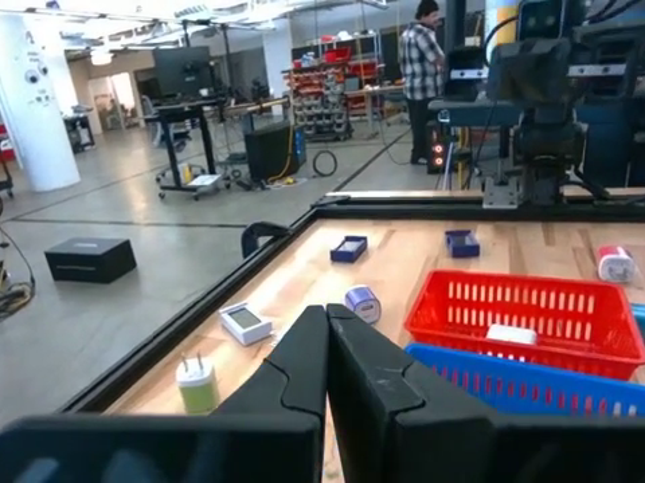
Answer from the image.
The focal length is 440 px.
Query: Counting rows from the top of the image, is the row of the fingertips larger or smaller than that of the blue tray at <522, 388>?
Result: smaller
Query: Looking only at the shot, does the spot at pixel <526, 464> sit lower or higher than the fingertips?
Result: lower
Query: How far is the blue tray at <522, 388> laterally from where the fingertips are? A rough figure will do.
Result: right by 14 centimetres
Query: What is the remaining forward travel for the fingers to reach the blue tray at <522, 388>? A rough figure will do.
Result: 13 centimetres
